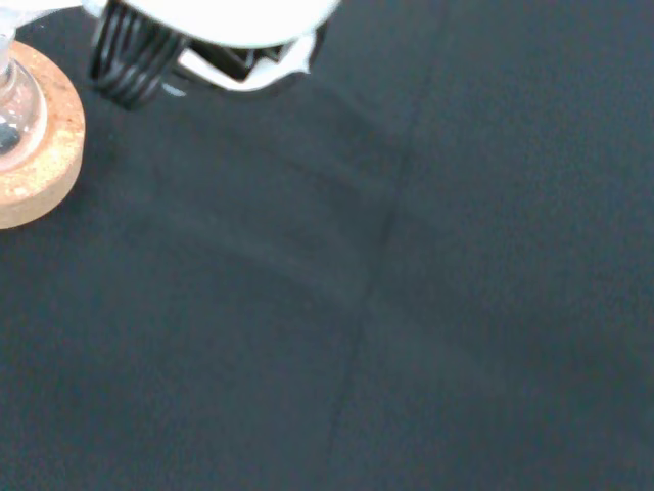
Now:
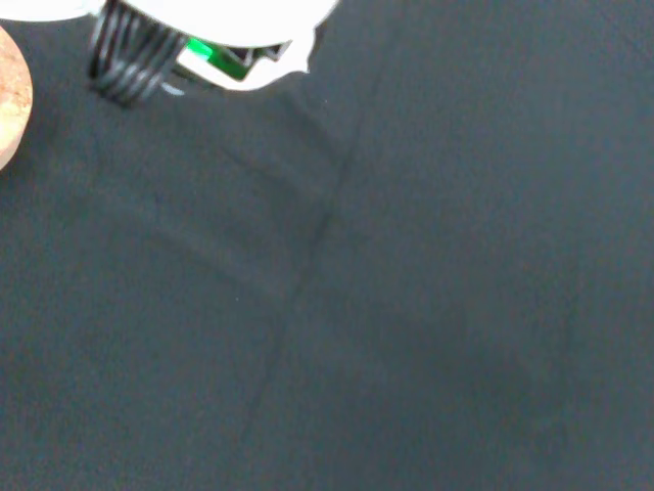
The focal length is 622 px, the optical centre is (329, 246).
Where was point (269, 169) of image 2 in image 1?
[326, 171]
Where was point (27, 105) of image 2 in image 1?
[80, 131]
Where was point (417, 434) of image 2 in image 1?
[517, 433]
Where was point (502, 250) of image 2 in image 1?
[588, 229]
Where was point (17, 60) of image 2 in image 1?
[67, 89]
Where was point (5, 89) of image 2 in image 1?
[58, 117]
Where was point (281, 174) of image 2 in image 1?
[339, 175]
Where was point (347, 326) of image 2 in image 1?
[427, 324]
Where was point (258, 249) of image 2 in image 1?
[323, 252]
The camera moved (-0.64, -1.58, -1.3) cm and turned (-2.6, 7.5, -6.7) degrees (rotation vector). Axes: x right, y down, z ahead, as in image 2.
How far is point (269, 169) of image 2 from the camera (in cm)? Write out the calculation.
In image 1: (326, 171)
Lens distortion: small
Corrected for the turn = (326, 171) rotated by (2.6, -7.5, 6.7) degrees = (255, 137)
Disparity in y = 137 - 169 = -32 px
Pixels from centre = 137 - 246 = -109 px
Depth = (focal length · move down - pixels from centre · move ahead) / disparity = (622 · (-1.58) - (-109) · (-1.3)) / (-32) = (-982.76 - 141.7) / (-32) = -1124.46 / (-32) = 35.1 cm
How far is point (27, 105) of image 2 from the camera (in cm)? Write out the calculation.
In image 1: (80, 131)
Lens distortion: small
Corrected for the turn = (80, 131) rotated by (2.6, -7.5, 6.7) degrees = (-5, 58)
Disparity in y = 58 - 105 = -47 px
Pixels from centre = 58 - 246 = -188 px
Depth = (focal length · move down - pixels from centre · move ahead) / disparity = (622 · (-1.58) - (-188) · (-1.3)) / (-47) = (-982.76 - 244.4) / (-47) = -1227.16 / (-47) = 26.1 cm
